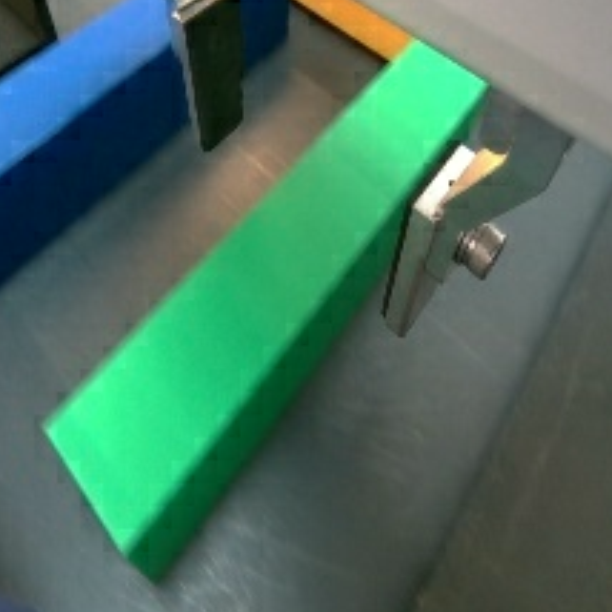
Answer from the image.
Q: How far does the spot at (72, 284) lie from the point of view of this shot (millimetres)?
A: I'd estimate 182 millimetres.
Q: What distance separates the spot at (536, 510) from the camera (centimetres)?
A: That's 13 centimetres.
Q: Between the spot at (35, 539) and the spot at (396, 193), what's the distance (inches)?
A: Around 6 inches, point to point.
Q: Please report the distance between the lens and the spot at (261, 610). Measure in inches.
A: I'd say 5 inches.
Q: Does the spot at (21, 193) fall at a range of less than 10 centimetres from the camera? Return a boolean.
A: False
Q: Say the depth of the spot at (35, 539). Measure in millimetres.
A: I'd estimate 141 millimetres.
